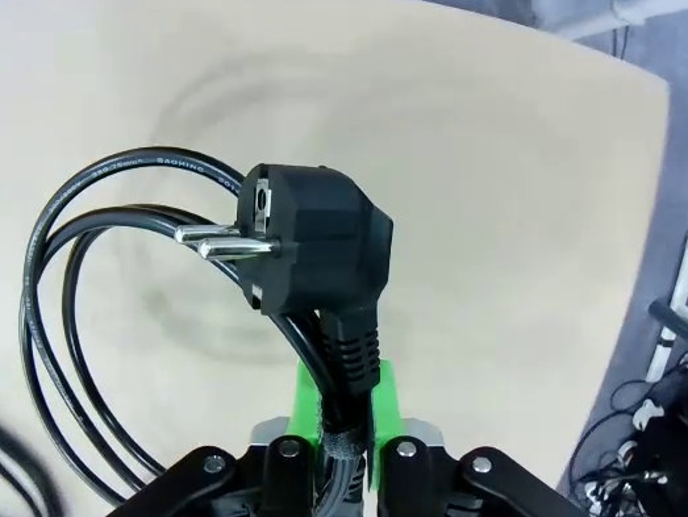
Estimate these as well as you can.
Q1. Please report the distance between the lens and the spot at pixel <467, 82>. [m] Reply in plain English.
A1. Approximately 0.214m.

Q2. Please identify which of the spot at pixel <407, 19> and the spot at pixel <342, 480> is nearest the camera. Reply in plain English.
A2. The spot at pixel <342, 480> is closest.

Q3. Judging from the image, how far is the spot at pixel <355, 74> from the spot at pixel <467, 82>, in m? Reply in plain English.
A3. Just about 0.054m.

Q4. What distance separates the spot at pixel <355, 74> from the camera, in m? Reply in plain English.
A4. The depth is 0.213m.

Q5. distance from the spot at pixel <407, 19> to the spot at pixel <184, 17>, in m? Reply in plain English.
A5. It comes to 0.106m.

